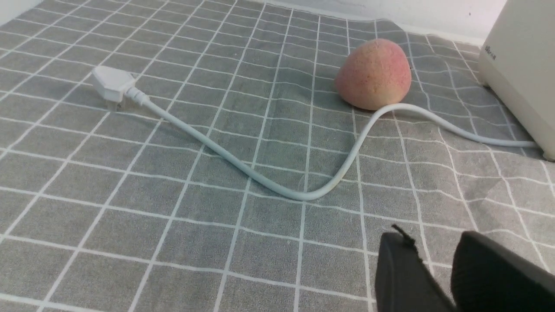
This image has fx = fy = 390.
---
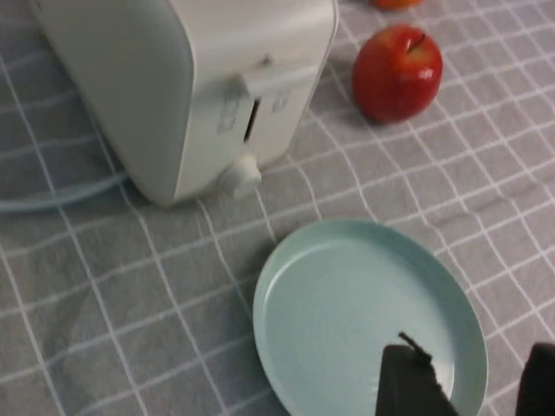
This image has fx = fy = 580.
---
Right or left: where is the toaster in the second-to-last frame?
Right

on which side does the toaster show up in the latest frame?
Left

